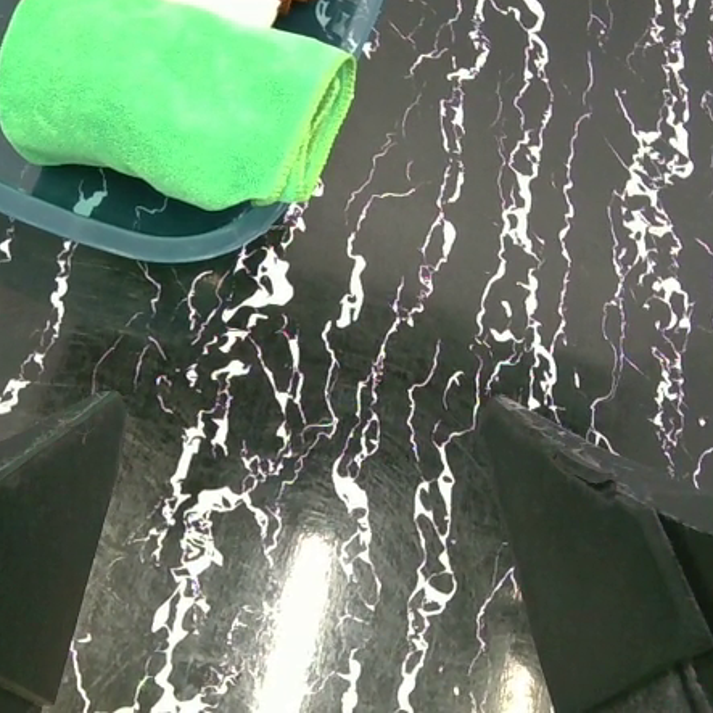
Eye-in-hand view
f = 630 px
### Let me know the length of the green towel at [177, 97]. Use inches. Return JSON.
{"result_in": 7.0}

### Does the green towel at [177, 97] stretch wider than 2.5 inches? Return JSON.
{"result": true}

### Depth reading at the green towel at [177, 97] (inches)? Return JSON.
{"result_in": 12.1}

